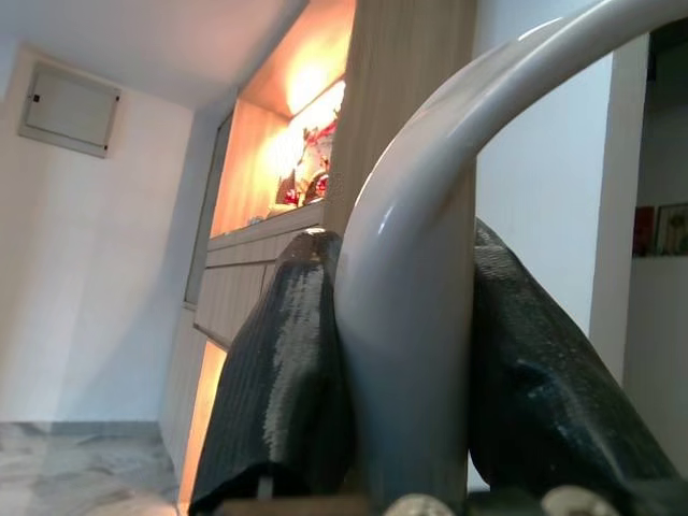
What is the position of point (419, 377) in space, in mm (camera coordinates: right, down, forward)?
(11, 18, 63)

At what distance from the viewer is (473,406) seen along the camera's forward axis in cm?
6.6

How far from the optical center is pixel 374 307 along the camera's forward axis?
6.0 cm

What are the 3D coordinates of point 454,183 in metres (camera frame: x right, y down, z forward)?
(0.014, -0.009, 0.058)

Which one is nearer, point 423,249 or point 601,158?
point 423,249

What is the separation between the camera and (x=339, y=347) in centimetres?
6.3

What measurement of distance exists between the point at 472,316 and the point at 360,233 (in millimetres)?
21

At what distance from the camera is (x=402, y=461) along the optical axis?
66 millimetres

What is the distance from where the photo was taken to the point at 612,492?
7.0 centimetres

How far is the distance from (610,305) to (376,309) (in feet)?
3.398

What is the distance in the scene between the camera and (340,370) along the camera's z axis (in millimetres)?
62

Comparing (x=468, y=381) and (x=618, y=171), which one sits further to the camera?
(x=618, y=171)

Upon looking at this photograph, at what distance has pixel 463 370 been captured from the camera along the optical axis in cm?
6.4

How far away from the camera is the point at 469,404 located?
0.066m

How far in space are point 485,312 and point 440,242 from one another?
0.55 inches

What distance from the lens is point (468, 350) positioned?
0.064 m

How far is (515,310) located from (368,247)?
0.023m

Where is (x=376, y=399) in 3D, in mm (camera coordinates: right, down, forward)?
(5, 22, 64)

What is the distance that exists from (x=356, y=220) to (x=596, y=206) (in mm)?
1040

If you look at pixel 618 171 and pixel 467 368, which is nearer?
pixel 467 368
